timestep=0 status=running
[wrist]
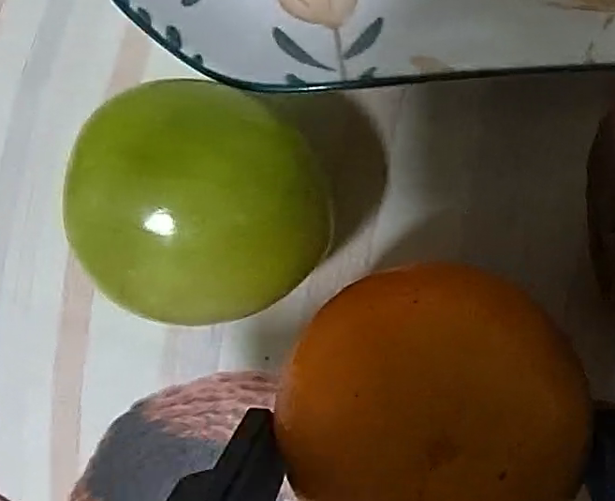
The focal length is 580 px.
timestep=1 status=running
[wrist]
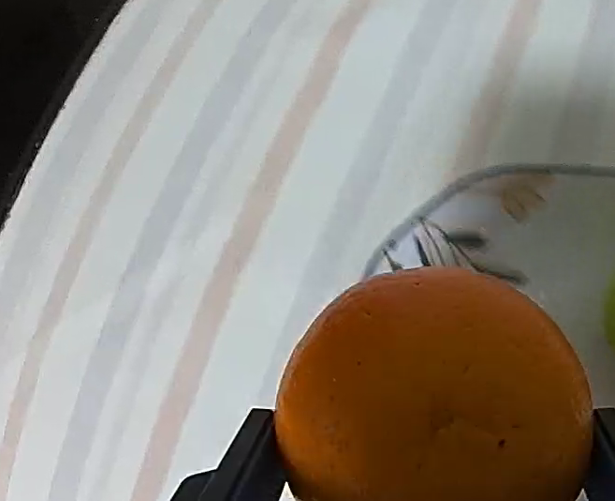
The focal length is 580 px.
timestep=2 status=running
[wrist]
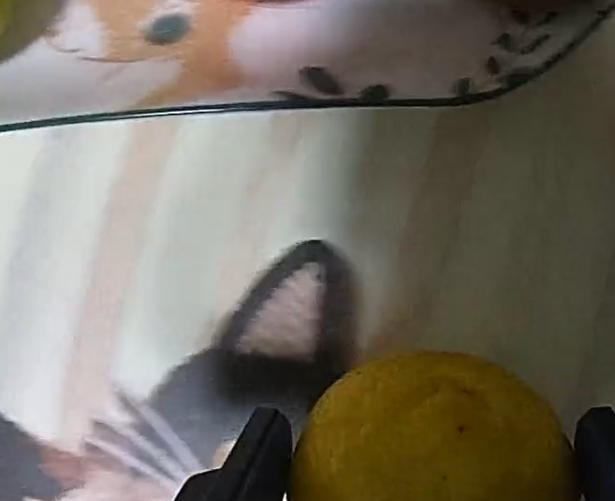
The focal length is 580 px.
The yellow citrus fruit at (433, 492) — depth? 0.089 m
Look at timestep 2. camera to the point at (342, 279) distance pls 0.151 m
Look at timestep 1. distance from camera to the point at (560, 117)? 0.241 m
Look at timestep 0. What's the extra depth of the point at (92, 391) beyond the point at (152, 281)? 0.052 m
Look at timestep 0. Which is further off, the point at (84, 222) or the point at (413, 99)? The point at (413, 99)
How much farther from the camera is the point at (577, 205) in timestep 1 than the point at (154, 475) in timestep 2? 0.058 m
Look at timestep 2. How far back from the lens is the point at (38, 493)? 0.153 m
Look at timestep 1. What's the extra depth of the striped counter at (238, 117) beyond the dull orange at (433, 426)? 0.189 m
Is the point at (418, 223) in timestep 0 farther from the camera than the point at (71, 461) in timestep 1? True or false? False
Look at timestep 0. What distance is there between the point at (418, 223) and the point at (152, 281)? 0.066 m
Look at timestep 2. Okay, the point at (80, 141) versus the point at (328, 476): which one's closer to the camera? The point at (328, 476)
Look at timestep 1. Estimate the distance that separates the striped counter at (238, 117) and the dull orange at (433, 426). 0.218 m
